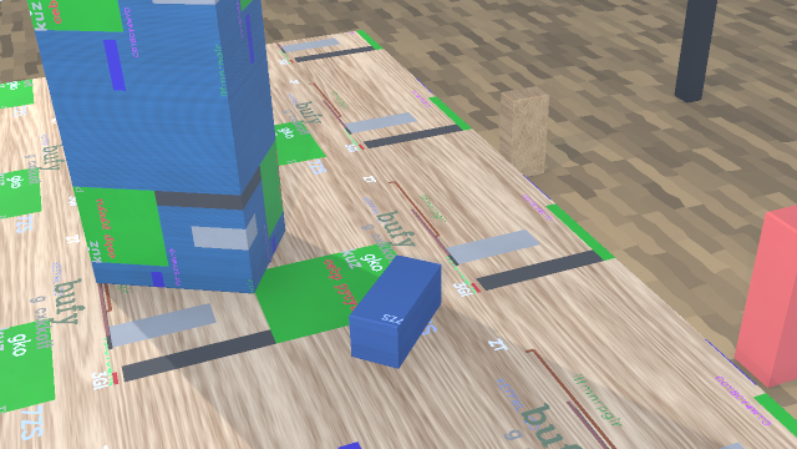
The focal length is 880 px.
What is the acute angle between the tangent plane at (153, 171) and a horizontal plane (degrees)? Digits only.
90
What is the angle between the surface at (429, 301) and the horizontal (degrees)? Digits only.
90
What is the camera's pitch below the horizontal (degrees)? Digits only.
31
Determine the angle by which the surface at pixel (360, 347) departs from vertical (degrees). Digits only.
0
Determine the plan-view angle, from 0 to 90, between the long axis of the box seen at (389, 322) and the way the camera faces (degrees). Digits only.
24
